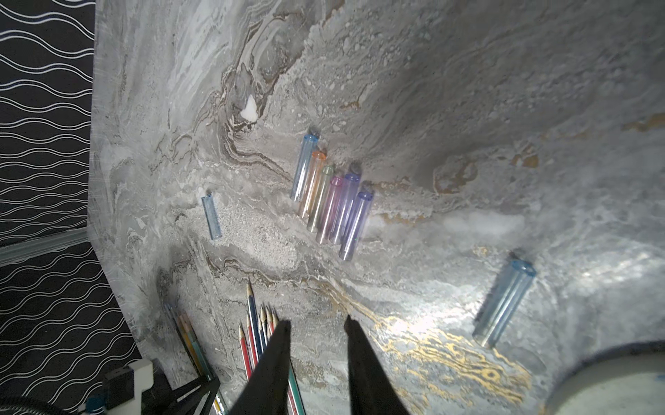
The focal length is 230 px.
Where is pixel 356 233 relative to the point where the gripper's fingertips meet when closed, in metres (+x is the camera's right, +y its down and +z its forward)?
(0.023, -0.031, 0.066)

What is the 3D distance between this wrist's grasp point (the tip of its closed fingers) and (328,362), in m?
0.140

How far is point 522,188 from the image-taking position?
0.106 m

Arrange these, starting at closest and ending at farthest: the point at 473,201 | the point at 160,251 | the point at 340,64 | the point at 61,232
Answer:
the point at 473,201
the point at 340,64
the point at 160,251
the point at 61,232

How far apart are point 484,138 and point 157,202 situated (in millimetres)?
403

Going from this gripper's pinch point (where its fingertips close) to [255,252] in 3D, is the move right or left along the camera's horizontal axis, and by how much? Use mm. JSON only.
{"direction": "left", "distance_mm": 68}

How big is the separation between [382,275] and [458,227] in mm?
57

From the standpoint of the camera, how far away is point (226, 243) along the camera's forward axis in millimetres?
263

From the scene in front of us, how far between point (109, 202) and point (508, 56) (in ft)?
2.209

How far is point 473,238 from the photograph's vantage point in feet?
0.398

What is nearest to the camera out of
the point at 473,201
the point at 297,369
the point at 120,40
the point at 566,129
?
the point at 566,129

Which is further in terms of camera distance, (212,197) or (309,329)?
(212,197)

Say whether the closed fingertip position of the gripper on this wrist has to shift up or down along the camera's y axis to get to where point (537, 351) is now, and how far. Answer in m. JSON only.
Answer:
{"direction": "down", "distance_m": 0.019}

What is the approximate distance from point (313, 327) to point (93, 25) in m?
0.543

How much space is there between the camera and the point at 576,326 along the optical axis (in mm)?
105

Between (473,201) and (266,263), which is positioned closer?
(473,201)

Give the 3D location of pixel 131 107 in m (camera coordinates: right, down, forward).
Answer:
(-0.271, -0.126, 0.331)

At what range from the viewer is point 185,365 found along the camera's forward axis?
445 millimetres

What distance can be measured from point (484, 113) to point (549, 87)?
22 mm

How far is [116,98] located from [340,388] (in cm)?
47.1

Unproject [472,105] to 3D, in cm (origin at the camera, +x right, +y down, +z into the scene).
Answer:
(7.1, -4.3, 11.0)

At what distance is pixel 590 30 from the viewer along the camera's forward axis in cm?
8.6

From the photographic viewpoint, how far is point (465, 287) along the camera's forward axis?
0.422 feet

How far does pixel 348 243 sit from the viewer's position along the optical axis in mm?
167

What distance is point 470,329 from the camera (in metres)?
0.132

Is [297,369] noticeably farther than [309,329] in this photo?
Yes

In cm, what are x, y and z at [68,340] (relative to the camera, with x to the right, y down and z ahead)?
(-69.6, 35.5, 63.9)
